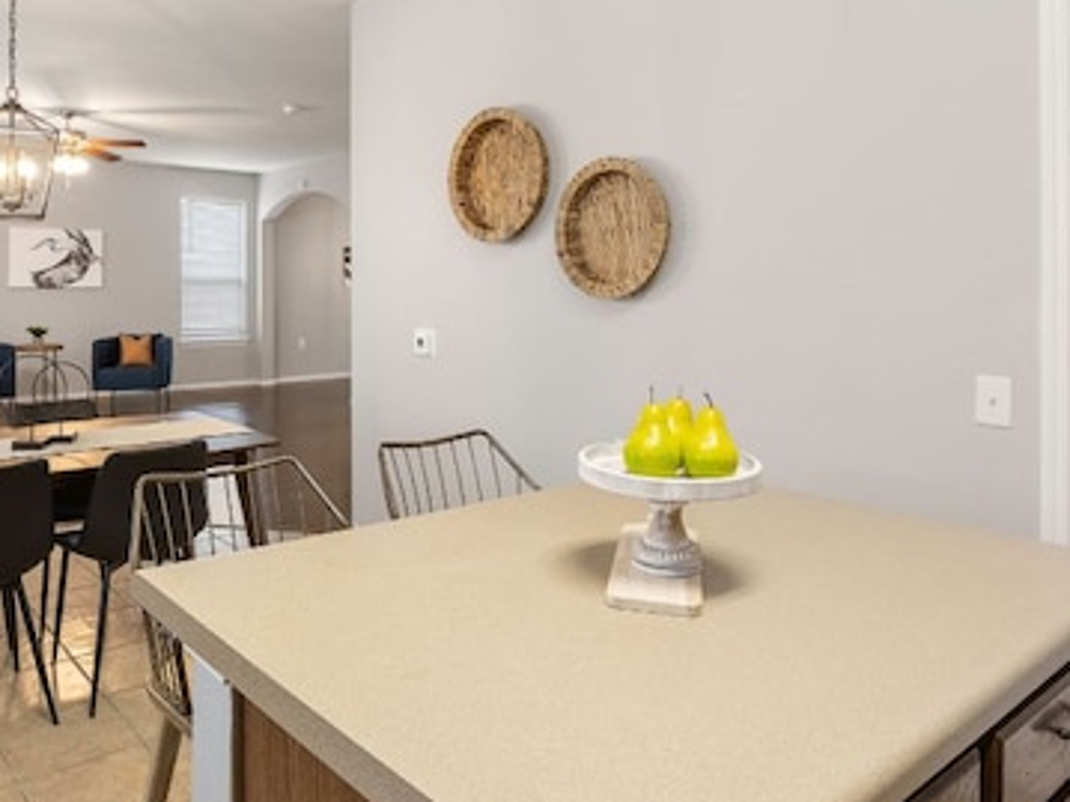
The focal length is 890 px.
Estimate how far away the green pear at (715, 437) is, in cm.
118.8
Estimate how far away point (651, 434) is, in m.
1.20
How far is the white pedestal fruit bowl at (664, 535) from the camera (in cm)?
119.9
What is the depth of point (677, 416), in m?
1.23
